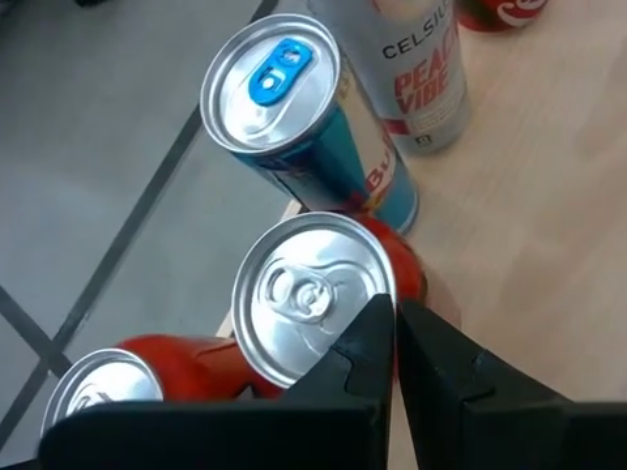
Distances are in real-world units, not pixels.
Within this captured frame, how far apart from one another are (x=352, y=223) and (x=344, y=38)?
0.08 meters

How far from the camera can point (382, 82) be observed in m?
0.18

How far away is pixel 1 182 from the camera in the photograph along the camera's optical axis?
6.213 ft

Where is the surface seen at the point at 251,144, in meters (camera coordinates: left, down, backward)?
(0.019, -0.029, -0.137)

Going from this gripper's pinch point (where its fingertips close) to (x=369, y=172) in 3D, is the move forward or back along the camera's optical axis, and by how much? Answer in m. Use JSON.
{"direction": "forward", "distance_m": 0.059}

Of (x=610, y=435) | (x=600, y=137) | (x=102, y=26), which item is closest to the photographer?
(x=610, y=435)

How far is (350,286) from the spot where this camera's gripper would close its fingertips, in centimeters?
1.8

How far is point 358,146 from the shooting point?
0.15 metres

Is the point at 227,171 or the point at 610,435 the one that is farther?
the point at 227,171

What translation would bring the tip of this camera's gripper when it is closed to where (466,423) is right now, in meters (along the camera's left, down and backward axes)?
(0.000, 0.005, 0.053)

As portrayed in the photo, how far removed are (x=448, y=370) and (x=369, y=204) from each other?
12.6 cm

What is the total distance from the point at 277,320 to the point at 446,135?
6.08 inches

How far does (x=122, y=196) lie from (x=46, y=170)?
0.45 meters

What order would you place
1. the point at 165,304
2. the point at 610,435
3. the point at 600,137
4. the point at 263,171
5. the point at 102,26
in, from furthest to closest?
the point at 102,26 → the point at 165,304 → the point at 600,137 → the point at 263,171 → the point at 610,435

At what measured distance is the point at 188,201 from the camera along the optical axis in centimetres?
145.7

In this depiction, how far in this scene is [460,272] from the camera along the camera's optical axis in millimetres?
226

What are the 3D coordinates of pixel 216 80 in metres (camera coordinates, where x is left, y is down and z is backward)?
(0.033, -0.053, -0.148)

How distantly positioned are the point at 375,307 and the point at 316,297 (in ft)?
0.11

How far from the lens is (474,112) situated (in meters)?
0.24

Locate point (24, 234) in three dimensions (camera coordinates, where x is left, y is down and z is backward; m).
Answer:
(1.122, -0.002, -1.757)

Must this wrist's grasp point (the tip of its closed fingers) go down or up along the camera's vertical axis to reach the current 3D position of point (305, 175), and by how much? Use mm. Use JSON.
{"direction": "up", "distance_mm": 41}

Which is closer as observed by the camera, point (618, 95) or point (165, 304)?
point (618, 95)

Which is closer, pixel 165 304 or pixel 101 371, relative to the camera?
pixel 101 371

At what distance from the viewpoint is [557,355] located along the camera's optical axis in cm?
19.7

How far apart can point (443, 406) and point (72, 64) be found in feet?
7.36

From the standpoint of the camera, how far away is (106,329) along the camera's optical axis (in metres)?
1.47

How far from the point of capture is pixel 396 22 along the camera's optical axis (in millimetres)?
150
